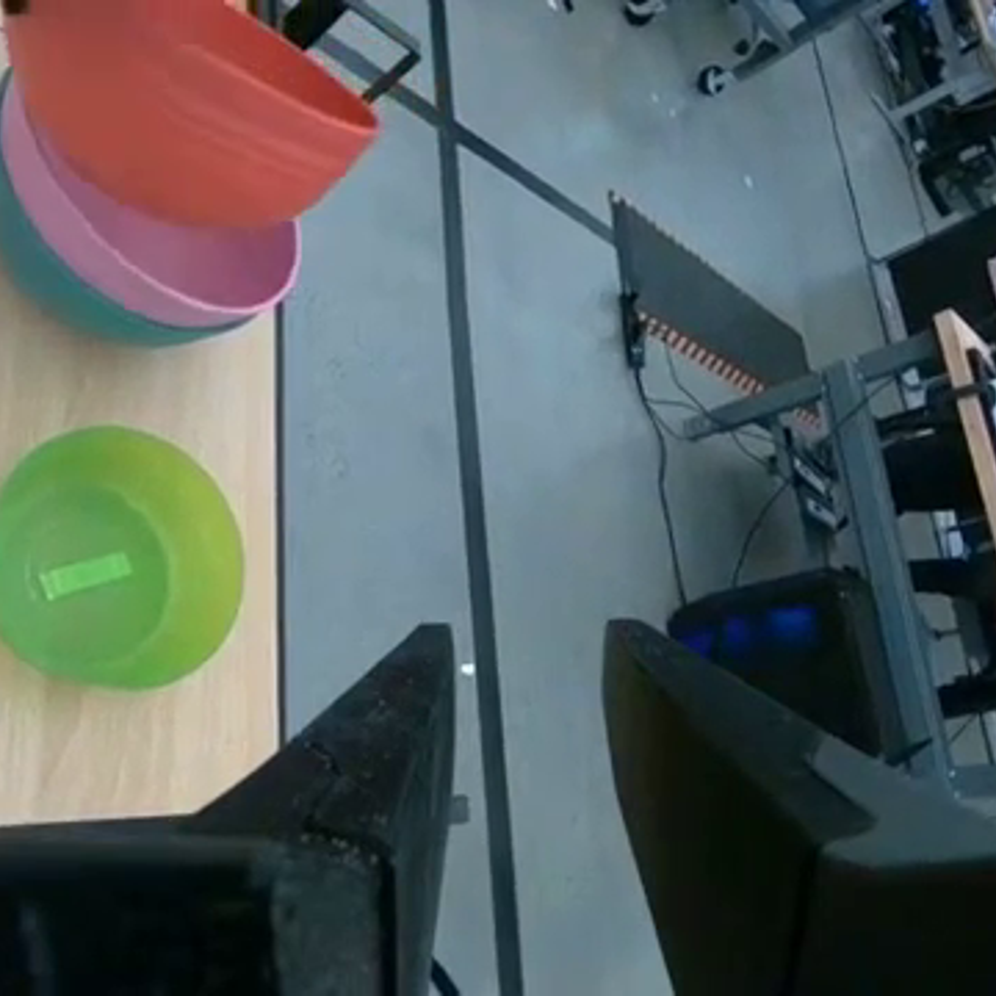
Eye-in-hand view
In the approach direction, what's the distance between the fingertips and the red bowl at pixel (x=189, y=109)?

26.3 cm

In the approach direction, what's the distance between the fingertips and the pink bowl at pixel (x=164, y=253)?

32.0 cm

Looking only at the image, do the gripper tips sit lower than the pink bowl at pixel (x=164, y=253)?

yes

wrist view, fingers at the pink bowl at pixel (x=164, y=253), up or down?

up

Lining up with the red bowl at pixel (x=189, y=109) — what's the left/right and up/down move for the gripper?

10.4 cm left, then 7.6 cm up

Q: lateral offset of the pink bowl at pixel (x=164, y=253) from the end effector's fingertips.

13.5 cm left

